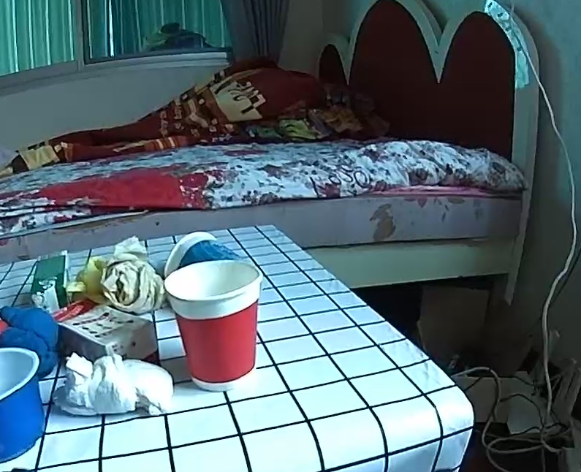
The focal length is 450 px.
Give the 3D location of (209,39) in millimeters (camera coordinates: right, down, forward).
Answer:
(-394, -1098, 2263)

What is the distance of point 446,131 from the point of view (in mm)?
1312

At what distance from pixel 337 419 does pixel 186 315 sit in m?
0.12

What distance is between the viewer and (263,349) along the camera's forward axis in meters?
0.37

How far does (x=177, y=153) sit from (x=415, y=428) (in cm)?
110.7

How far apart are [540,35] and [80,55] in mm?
1946

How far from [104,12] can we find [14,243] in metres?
1.82

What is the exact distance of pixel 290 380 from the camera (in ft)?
1.05

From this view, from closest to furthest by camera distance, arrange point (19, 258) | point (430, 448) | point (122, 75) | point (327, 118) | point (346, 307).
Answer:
point (430, 448)
point (346, 307)
point (19, 258)
point (327, 118)
point (122, 75)

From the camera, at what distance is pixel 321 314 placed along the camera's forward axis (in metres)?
0.43

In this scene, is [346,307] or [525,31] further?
[525,31]

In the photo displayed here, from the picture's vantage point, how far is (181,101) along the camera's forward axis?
1.91 m

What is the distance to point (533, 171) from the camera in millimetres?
1039

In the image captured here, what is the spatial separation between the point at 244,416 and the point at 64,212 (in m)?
0.59

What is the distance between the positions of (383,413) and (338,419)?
32mm

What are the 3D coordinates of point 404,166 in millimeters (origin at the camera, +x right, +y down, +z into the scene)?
(246, -157, 947)

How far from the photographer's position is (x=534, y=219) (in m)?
1.05

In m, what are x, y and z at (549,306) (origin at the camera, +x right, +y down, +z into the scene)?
(0.675, 0.138, 1.012)

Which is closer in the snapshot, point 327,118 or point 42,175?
point 42,175

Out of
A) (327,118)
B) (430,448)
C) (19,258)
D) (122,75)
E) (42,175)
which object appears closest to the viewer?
(430,448)

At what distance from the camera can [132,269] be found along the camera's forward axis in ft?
1.31

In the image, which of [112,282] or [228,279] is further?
[112,282]

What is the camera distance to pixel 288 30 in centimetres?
215.4
